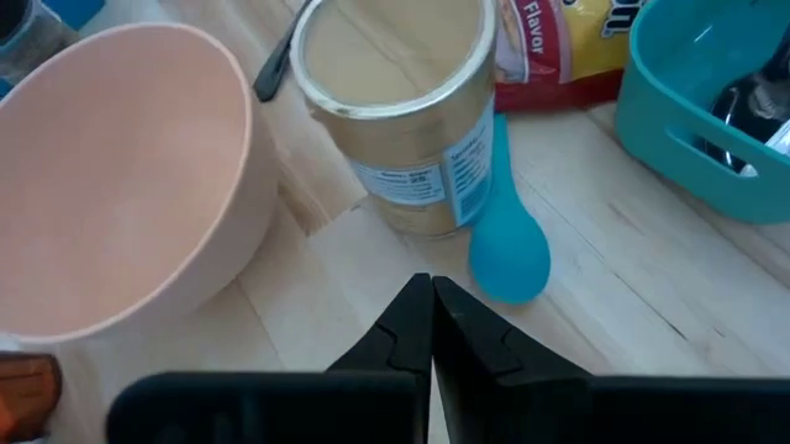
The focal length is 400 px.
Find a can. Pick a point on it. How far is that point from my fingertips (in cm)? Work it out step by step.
Where the fingertips would meet: pixel (434, 292), depth ≈ 10.9 cm
Can: pixel (398, 109), depth ≈ 10.3 cm
Forward = object depth - fingertip depth = 10.3 - 10.9 = -0.6 cm
Right of the fingertips ≈ -1.0 cm
Down from the fingertips ≈ -4.8 cm
Distance = sqrt(forward^2 + right^2 + down^2) = sqrt((-0.6)^2 + (-1.0)^2 + (-4.8)^2) = 4.9 cm
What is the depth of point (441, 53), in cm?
11.1
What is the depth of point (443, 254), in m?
0.201
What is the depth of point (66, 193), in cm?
21.3
